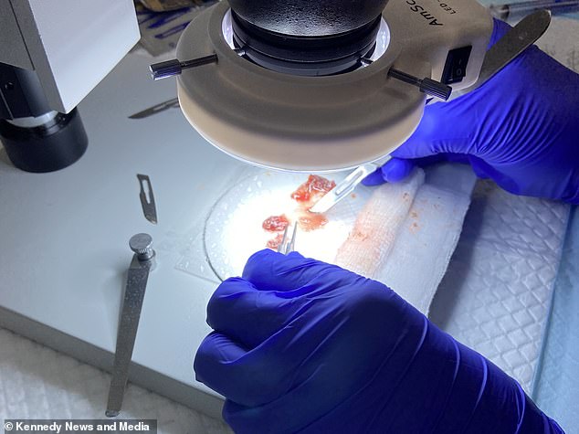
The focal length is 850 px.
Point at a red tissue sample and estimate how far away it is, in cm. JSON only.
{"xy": [312, 188], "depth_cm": 45.5}
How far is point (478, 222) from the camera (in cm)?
45.2
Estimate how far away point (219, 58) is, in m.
0.292
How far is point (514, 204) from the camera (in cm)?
45.9
